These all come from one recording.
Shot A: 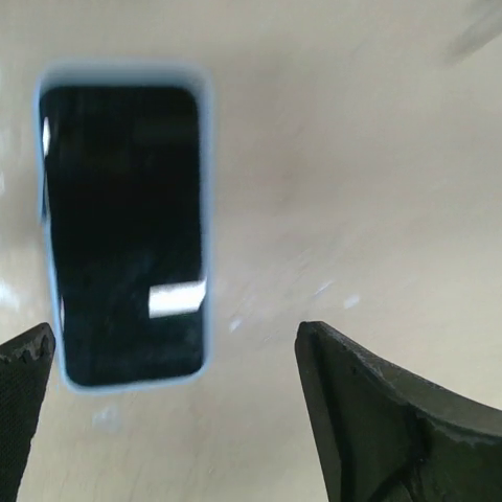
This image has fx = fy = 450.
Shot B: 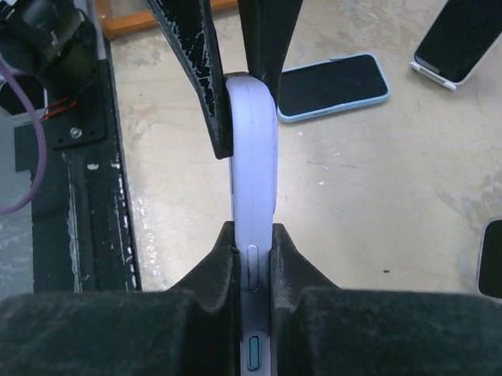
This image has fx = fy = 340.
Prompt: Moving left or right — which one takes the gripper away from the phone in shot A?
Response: right

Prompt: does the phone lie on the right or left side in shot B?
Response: right

